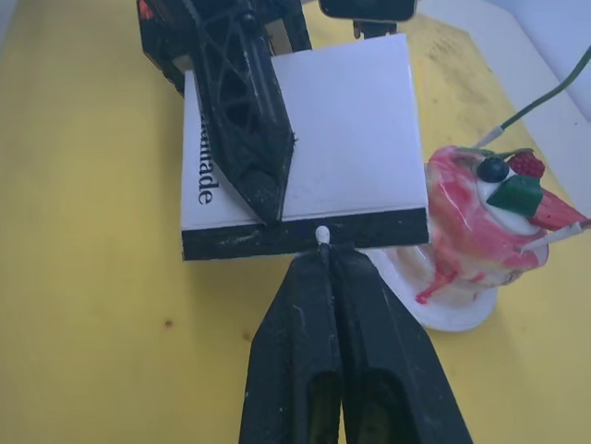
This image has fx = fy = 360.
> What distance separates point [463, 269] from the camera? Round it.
Depth: 0.19 meters.
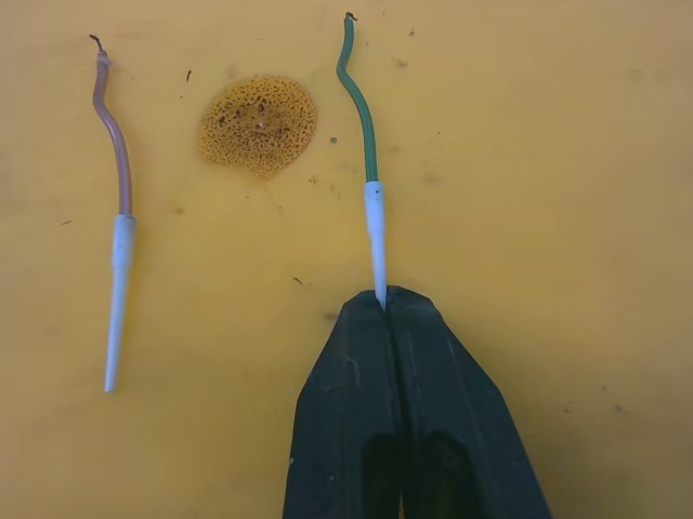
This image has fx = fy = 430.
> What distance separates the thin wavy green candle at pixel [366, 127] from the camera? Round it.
Depth: 0.13 meters.
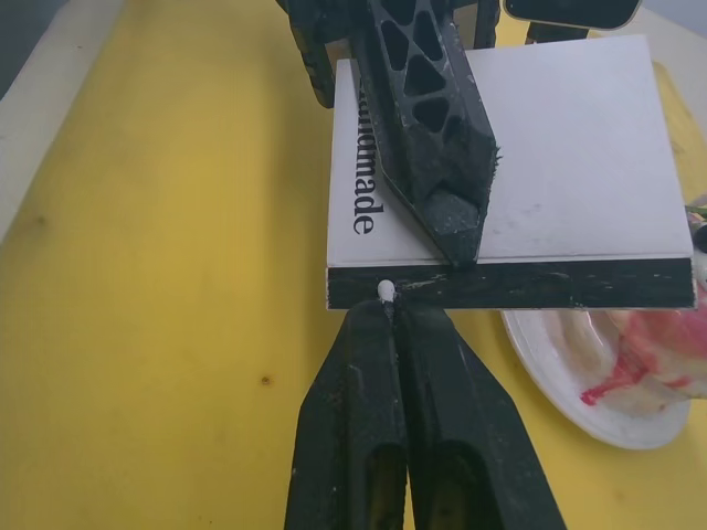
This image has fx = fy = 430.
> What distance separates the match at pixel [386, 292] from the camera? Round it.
Depth: 0.10 meters.
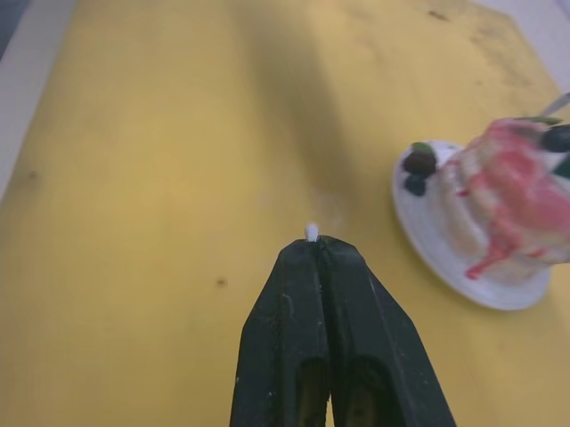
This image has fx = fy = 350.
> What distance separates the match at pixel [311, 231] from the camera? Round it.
Depth: 0.10 meters.
